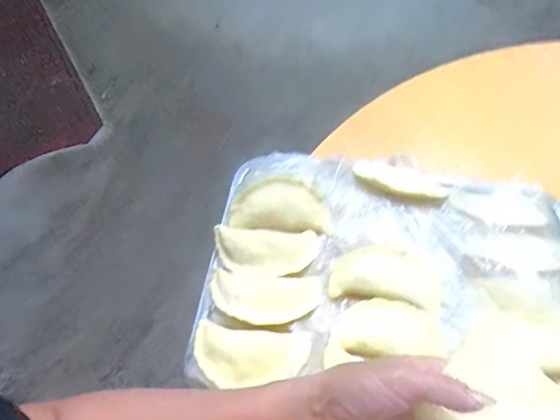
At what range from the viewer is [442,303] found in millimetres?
441

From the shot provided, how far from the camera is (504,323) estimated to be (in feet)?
1.404

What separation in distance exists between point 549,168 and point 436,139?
15.6cm

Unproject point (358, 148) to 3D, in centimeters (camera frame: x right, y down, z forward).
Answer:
(10.6, -8.3, 59.6)

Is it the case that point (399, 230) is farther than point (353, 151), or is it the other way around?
point (353, 151)

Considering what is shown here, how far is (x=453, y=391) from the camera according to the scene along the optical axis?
269 millimetres

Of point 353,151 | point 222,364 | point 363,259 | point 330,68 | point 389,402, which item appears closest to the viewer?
point 389,402

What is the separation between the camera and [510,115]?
638mm

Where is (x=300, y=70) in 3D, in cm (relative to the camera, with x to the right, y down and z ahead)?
(8.3, -57.1, 181.3)

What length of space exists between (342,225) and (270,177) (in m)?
0.097

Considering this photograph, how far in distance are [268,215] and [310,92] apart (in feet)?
4.798

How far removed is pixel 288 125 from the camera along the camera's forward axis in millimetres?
1871

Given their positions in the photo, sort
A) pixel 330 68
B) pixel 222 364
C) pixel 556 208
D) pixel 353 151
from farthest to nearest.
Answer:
pixel 330 68, pixel 353 151, pixel 556 208, pixel 222 364

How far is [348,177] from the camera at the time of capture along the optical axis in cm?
52.0

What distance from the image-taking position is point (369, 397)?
28.1 centimetres

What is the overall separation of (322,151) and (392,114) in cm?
11.8

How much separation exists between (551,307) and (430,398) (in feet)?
0.769

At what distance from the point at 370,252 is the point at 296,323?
0.338ft

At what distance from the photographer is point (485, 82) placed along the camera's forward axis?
0.652m

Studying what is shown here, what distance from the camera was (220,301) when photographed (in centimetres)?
43.8

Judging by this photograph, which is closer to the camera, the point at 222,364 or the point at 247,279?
the point at 222,364

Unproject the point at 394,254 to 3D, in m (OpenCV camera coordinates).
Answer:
(0.116, 0.044, 0.448)

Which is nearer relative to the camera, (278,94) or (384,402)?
(384,402)
